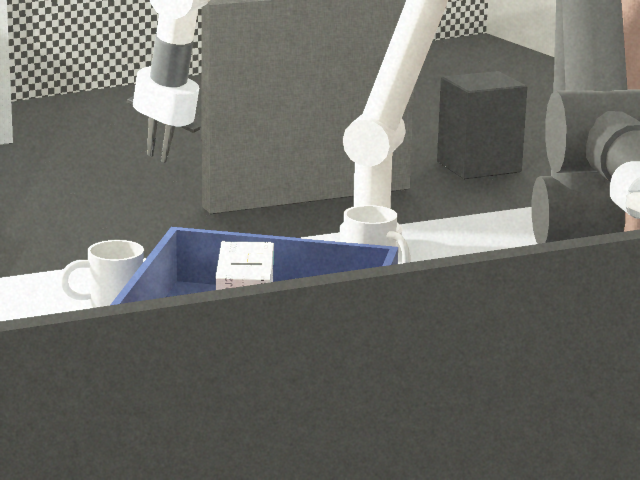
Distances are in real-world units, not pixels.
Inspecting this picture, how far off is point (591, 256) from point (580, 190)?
488mm

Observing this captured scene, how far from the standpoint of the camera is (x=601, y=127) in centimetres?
175.3

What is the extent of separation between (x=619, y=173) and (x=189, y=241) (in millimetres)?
754

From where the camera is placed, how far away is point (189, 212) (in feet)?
15.332

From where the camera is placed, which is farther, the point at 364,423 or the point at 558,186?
the point at 558,186

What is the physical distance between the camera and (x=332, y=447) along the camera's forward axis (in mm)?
1519

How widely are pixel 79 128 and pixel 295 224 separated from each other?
1059 millimetres

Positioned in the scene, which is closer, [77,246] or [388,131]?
[388,131]

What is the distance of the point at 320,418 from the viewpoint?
1503 mm

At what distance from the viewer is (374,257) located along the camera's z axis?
7.253 feet

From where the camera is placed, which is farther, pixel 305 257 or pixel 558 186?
pixel 305 257

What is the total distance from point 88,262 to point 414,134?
3281 millimetres

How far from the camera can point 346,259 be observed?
2219mm

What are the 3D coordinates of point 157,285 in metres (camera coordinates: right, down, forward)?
(-0.205, 0.057, 2.180)

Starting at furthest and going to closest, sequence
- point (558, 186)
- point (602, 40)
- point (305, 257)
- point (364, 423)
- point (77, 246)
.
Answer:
point (77, 246) > point (305, 257) > point (558, 186) > point (602, 40) > point (364, 423)

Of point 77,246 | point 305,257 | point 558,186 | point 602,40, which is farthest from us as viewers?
point 77,246

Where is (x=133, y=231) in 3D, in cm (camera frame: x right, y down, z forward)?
(-48.8, -2.2, 452.9)

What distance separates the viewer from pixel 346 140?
7.628 feet

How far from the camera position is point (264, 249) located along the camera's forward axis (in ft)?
7.157

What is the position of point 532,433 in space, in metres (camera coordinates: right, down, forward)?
(0.197, 0.179, 1.604)

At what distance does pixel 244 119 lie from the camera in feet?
15.101

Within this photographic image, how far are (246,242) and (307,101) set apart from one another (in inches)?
97.89

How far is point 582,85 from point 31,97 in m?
4.033
